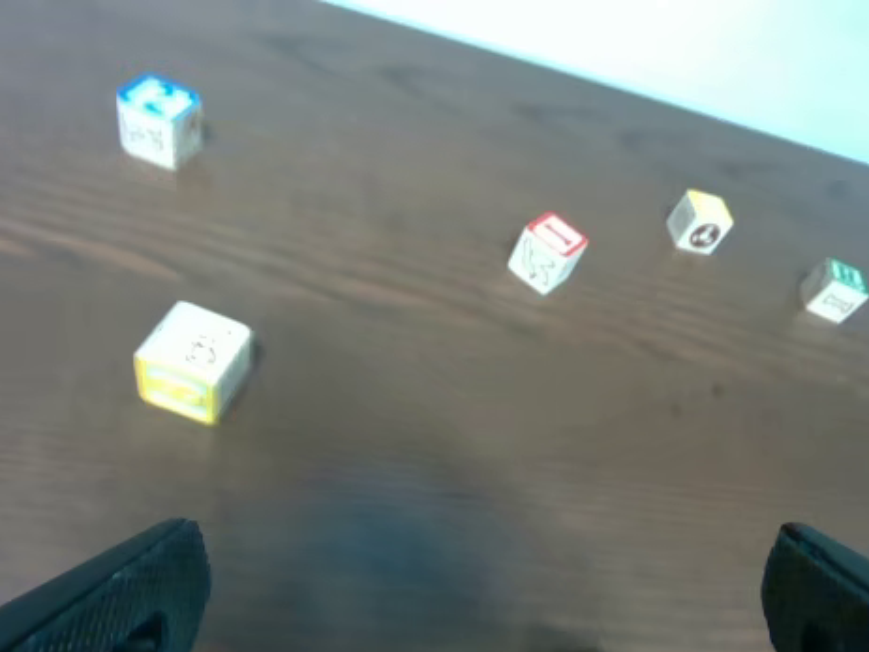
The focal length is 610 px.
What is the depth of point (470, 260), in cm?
35.7
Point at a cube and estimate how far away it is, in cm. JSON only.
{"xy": [196, 350], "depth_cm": 22.6}
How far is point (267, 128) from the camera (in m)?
0.376
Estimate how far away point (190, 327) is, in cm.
23.2
